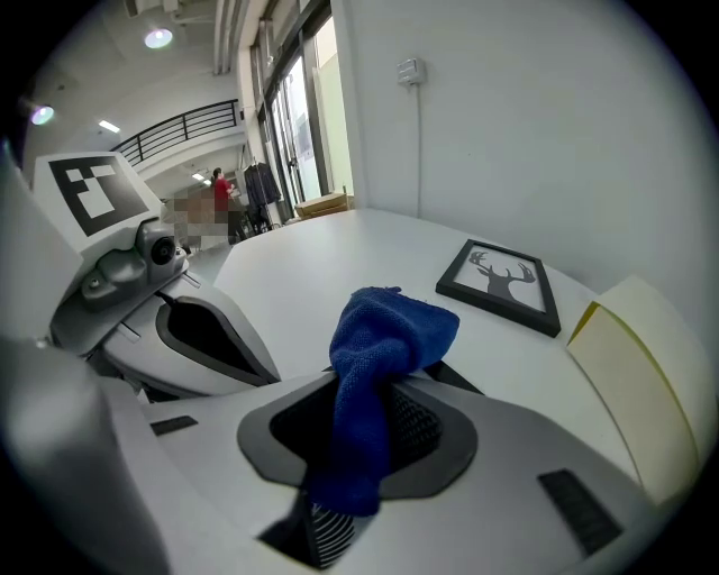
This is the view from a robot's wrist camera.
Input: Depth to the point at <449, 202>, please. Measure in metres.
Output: Around 0.466 metres
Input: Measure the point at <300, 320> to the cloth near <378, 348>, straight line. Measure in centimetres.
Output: Around 12.6 centimetres
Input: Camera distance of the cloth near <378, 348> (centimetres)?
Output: Around 9.2 centimetres
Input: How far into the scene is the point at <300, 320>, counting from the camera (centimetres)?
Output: Around 19.0 centimetres
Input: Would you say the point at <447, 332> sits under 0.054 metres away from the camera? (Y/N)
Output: N
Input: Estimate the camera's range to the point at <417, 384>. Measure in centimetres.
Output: Around 7.7 centimetres
